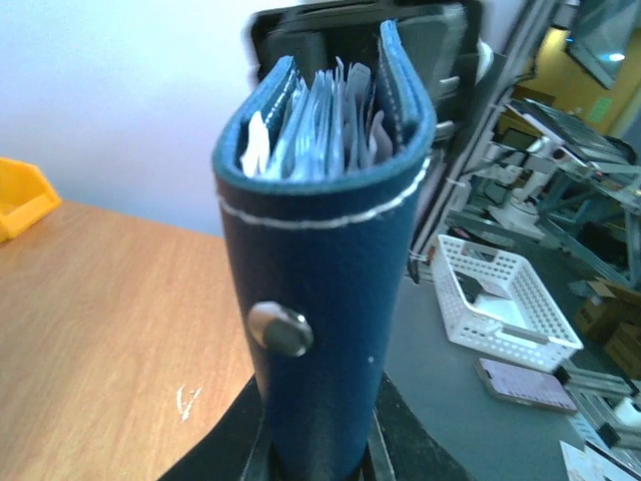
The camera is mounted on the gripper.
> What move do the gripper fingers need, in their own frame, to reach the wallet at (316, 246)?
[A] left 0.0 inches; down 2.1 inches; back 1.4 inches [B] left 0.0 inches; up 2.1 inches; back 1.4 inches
B
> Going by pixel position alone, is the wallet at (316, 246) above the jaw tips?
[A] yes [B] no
A
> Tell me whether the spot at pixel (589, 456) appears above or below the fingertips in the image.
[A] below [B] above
A
